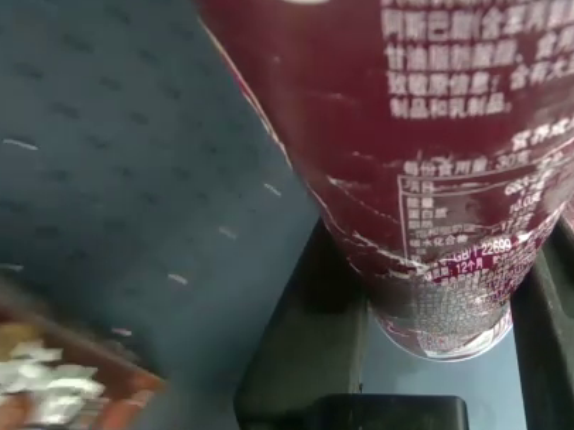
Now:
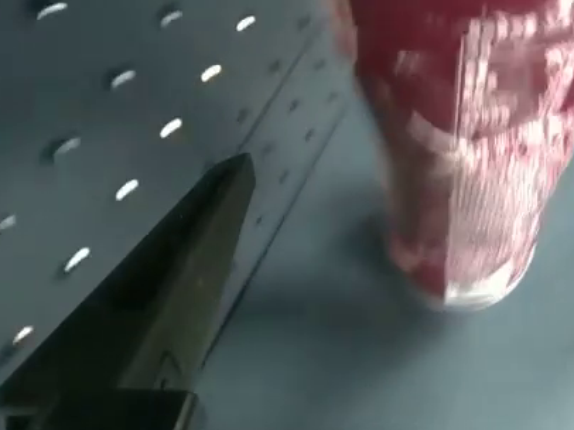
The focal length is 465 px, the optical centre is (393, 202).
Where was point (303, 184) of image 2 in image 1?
hidden
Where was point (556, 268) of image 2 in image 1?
hidden
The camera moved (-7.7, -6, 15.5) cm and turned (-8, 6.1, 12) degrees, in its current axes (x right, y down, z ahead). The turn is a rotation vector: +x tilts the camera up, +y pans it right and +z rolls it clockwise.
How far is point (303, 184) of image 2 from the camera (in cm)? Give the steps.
Match in image 1: hidden, so can't triangulate
Estimated depth ≈ 23.1 cm
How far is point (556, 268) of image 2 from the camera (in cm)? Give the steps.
Match in image 1: hidden, so can't triangulate
Estimated depth ≈ 20.2 cm
